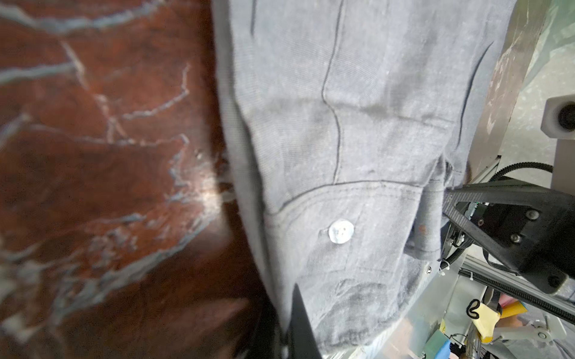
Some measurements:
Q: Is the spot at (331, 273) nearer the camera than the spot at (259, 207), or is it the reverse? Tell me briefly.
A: The spot at (259, 207) is closest.
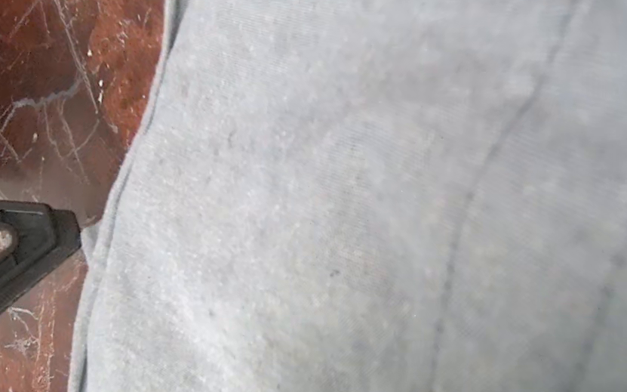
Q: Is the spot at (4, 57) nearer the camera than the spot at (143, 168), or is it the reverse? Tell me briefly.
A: The spot at (143, 168) is closest.
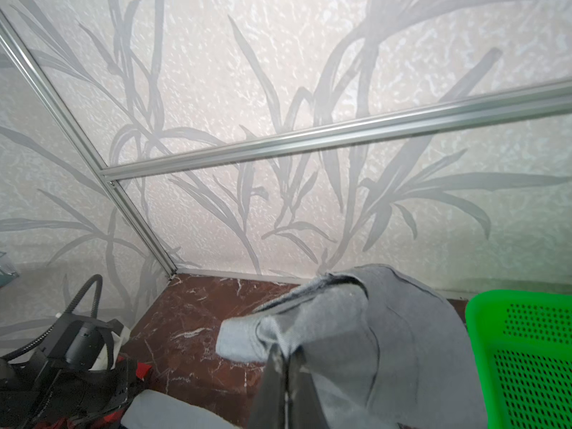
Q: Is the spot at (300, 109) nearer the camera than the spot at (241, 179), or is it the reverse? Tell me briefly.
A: The spot at (300, 109) is closest.
